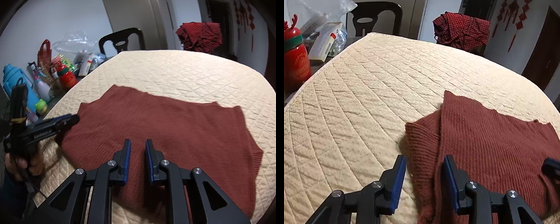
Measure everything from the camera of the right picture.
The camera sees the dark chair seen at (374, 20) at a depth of 62.4 cm.
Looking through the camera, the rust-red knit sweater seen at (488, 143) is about 16.4 cm away.
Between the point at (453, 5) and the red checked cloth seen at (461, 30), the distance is 93.5 cm.
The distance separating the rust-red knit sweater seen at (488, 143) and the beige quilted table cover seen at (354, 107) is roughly 19.3 cm.
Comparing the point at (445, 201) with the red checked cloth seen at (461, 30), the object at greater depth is the red checked cloth seen at (461, 30).
